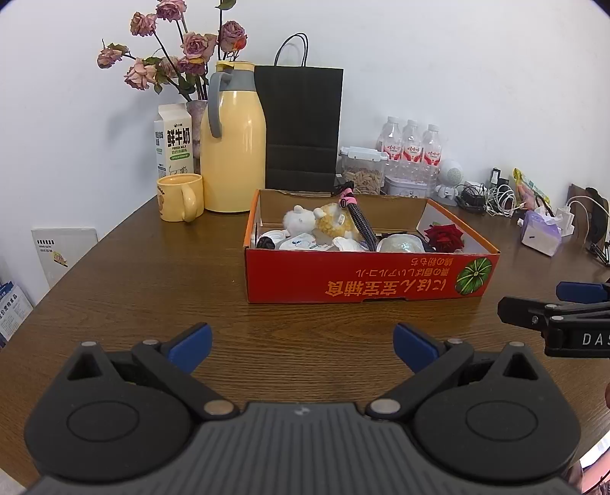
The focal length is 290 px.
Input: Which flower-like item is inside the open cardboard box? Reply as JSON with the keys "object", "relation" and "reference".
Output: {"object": "red rose", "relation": "in", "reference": "open cardboard box"}
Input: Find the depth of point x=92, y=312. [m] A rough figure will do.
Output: From the lens, point x=92, y=312 is about 0.27 m away.
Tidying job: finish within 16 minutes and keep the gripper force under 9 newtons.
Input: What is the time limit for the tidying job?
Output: 16 minutes
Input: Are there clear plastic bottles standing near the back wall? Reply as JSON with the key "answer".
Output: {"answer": "yes"}
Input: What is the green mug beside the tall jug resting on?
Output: The mug is yellow, and it rests on the brown table.
